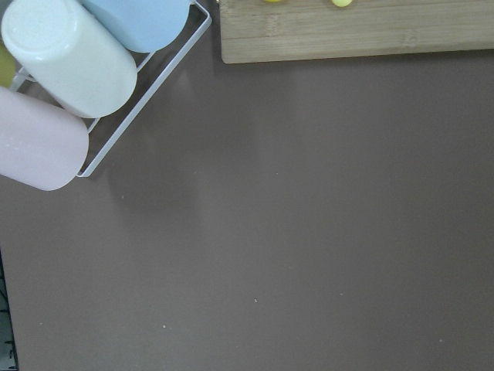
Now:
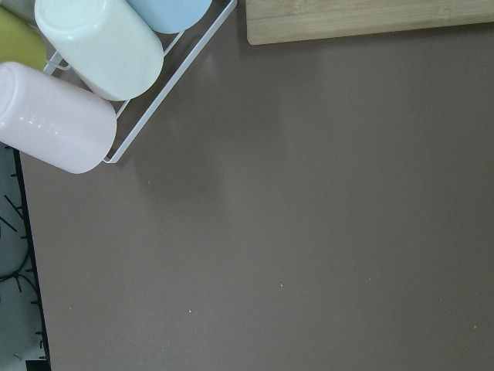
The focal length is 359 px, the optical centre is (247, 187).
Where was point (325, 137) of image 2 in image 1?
[297, 155]
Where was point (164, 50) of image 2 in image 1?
[138, 66]
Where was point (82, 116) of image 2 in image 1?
[53, 134]
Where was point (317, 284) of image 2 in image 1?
[288, 299]
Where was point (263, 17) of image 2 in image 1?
[238, 37]
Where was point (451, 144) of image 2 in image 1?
[417, 165]
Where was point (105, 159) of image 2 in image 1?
[77, 174]
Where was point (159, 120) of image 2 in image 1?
[133, 135]
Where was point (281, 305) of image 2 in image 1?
[252, 320]
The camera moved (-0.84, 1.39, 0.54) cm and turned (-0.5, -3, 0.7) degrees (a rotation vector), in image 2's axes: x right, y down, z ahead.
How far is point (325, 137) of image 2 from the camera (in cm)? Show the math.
Match in image 1: (297, 155)
Lens distortion: small
Without the rotation = (297, 155) rotated by (0.5, 3, -0.7) degrees = (316, 151)
Parallax in y = 151 − 137 = 14 px
Pixels from centre = 151 − 187 = -36 px
Depth = (focal length × move down − pixels from centre × move ahead) ÷ parallax = (359 × 1.39 − (-36) × 0.54) ÷ 14 = (499.01 − (-19.44)) ÷ 14 = 518.45 ÷ 14 = 37.0 cm
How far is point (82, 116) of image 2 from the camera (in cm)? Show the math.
Match in image 1: (53, 134)
Lens distortion: small
Without the rotation = (53, 134) rotated by (0.5, 3, -0.7) degrees = (76, 134)
Parallax in y = 134 − 116 = 18 px
Pixels from centre = 134 − 187 = -53 px
Depth = (focal length × move down − pixels from centre × move ahead) ÷ parallax = (359 × 1.39 − (-53) × 0.54) ÷ 18 = (499.01 − (-28.62)) ÷ 18 = 527.63 ÷ 18 = 29.3 cm
